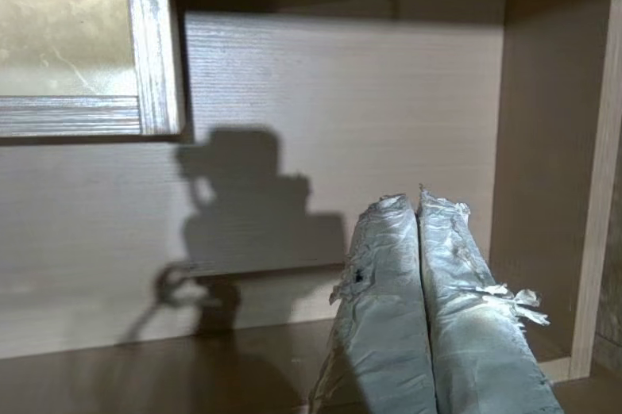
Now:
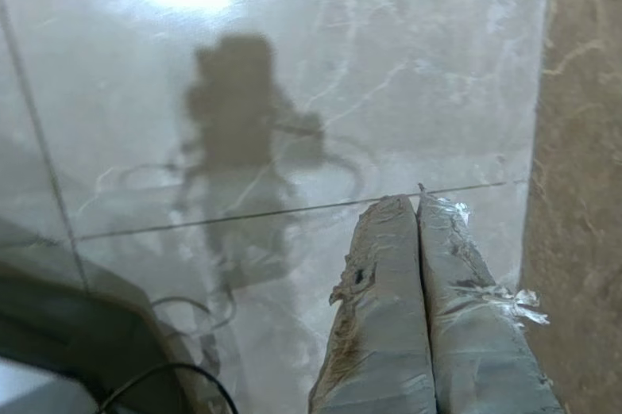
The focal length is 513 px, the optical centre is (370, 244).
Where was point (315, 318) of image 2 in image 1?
out of view
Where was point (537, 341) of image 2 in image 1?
out of view
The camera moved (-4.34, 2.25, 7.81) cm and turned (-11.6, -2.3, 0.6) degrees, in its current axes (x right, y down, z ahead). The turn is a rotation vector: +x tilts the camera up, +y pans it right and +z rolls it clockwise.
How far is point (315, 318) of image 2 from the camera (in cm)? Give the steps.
In image 1: out of view, so can't triangulate
Depth by eye ≈ 70.3 cm
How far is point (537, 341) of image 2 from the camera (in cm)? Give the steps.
In image 1: out of view, so can't triangulate
Depth by eye ≈ 75.5 cm
